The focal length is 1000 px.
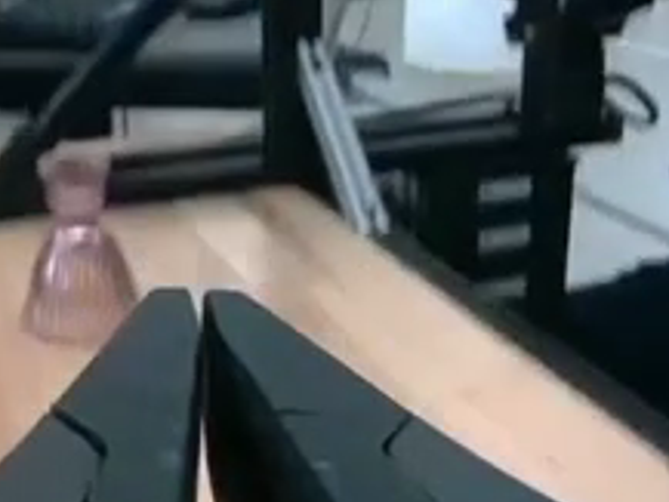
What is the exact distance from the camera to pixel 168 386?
8.0 centimetres

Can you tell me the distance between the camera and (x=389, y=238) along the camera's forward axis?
66.5 centimetres

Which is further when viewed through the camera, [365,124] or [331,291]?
[365,124]

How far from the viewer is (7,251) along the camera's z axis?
625 millimetres

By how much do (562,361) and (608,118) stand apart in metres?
0.423

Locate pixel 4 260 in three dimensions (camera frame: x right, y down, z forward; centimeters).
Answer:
(-20.9, 0.7, 61.4)

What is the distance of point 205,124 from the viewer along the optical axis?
3.085ft

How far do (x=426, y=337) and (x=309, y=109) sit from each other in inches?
9.74

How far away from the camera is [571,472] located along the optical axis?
433 millimetres

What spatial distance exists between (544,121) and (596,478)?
0.477m

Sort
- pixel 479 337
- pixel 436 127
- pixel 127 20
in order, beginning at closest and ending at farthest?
pixel 479 337 < pixel 127 20 < pixel 436 127

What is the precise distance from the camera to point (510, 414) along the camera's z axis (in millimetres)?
473

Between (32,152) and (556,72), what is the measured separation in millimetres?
431

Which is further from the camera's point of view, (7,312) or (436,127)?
(436,127)

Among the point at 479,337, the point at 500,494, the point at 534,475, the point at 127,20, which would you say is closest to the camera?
the point at 500,494

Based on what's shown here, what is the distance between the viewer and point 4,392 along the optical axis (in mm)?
465

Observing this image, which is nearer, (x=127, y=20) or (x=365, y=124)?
(x=127, y=20)

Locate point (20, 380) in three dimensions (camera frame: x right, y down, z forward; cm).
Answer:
(-15.3, 6.4, 47.5)

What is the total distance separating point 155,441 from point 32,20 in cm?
94.1

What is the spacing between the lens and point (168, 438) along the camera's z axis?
71 mm

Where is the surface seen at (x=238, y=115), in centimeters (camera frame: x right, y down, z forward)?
(-9.2, -12.8, 94.7)

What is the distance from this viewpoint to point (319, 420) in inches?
3.03

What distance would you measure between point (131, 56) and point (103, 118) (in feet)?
0.531
